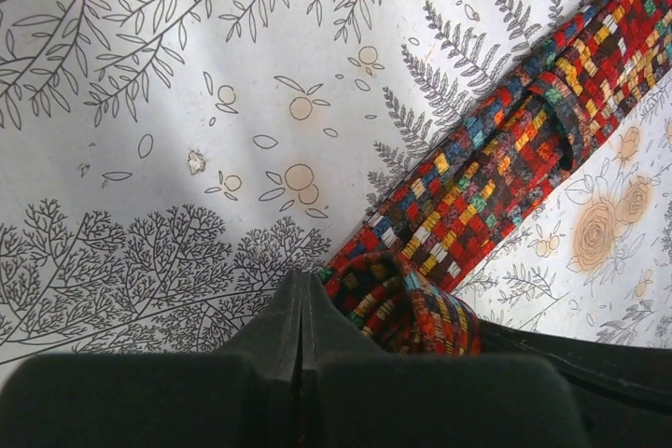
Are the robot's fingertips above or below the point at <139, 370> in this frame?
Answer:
The robot's fingertips appear above the point at <139, 370> in the frame.
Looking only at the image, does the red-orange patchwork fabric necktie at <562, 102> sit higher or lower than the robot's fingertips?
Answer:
The red-orange patchwork fabric necktie at <562, 102> is higher in the image.
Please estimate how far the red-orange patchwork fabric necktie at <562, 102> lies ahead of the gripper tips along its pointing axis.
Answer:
To be level with the red-orange patchwork fabric necktie at <562, 102>, the gripper must still advance 0.076 meters.
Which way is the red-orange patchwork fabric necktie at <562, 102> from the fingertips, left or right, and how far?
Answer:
To line the gripper up with the red-orange patchwork fabric necktie at <562, 102>, it needs to move 0.115 meters right.
